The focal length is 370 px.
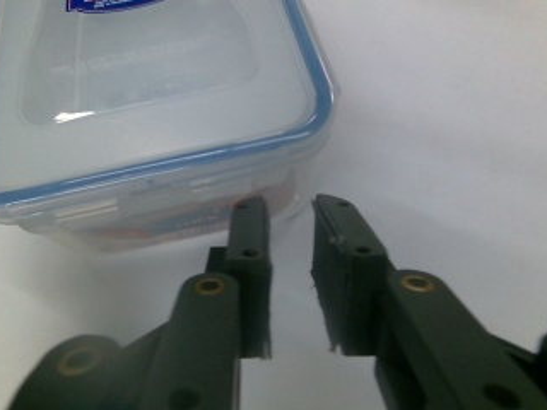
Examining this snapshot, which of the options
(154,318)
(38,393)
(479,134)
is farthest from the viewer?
(479,134)

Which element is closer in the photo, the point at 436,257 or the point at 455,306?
the point at 455,306

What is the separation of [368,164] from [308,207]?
3.7cm

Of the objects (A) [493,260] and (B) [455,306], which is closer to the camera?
(B) [455,306]

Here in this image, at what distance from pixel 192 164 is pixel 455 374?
3.69 inches

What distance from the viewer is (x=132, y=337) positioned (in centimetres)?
14.7

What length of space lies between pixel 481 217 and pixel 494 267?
2.2 centimetres

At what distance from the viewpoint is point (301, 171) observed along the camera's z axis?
7.05 inches

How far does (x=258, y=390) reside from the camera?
13.9cm

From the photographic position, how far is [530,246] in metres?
0.160

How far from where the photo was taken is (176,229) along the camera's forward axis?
163 mm

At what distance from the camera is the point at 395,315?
0.220 ft

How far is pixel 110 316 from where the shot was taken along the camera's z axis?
0.499 ft

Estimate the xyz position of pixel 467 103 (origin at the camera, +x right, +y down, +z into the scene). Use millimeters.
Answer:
(99, -52, 194)

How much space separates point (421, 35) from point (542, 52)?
0.064 m

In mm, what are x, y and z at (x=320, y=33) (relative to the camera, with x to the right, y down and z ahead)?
(27, -101, 219)

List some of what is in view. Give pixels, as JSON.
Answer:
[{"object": "lidded clear container", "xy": [142, 120]}]

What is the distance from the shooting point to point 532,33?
8.42 inches
